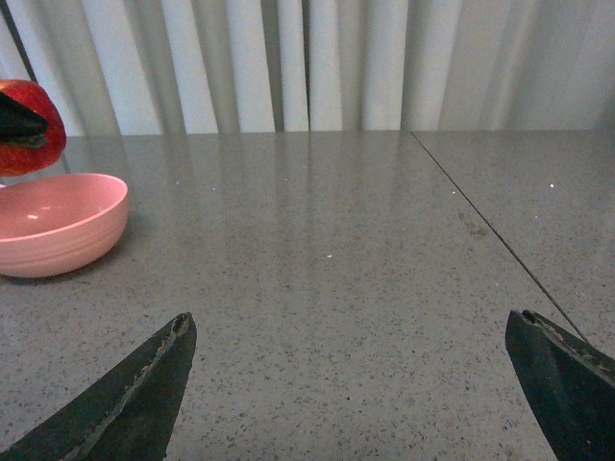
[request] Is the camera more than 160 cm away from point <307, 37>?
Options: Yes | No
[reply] No
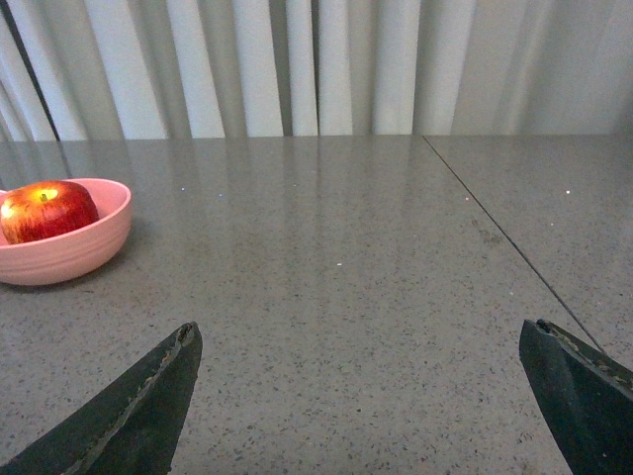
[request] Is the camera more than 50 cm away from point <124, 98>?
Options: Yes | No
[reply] Yes
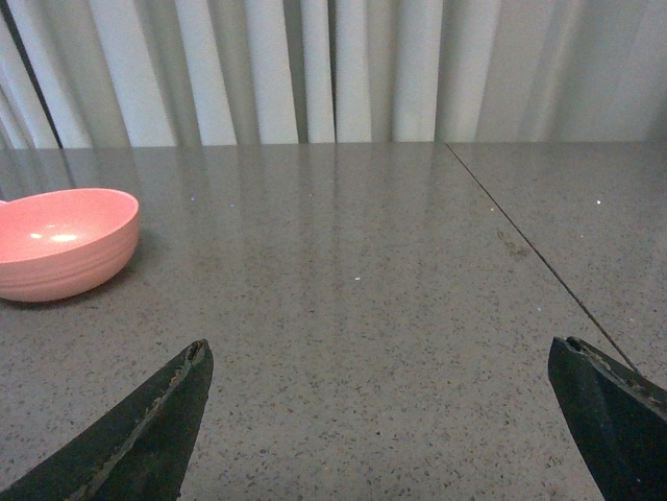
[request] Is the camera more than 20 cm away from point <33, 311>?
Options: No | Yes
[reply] Yes
